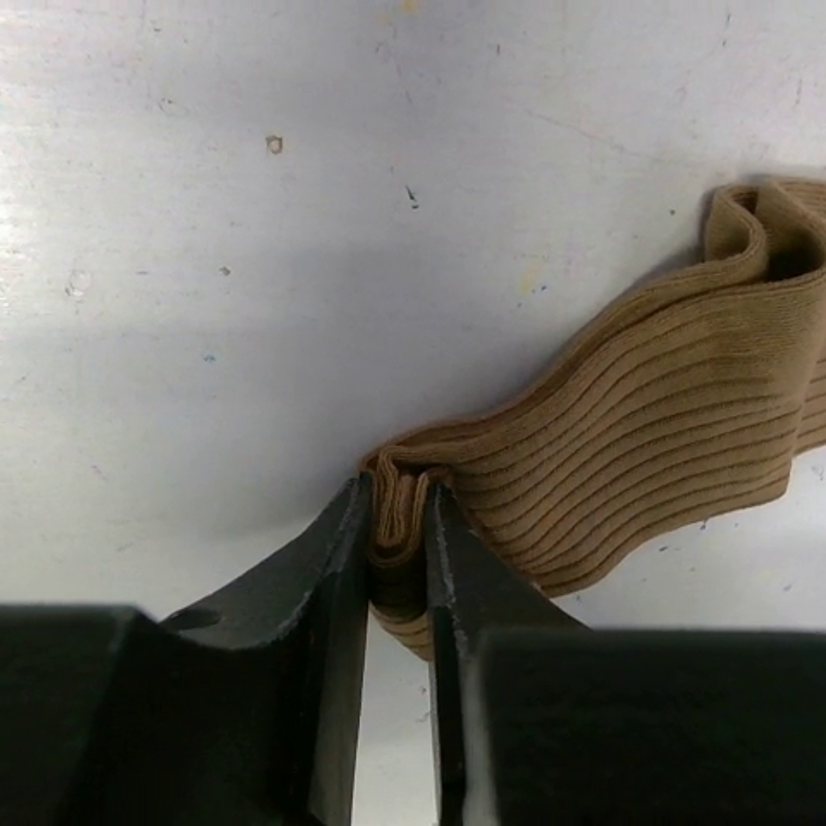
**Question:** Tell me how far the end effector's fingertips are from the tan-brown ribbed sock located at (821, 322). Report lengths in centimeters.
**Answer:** 10.1 cm

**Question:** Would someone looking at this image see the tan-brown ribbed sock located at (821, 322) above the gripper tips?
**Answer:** yes

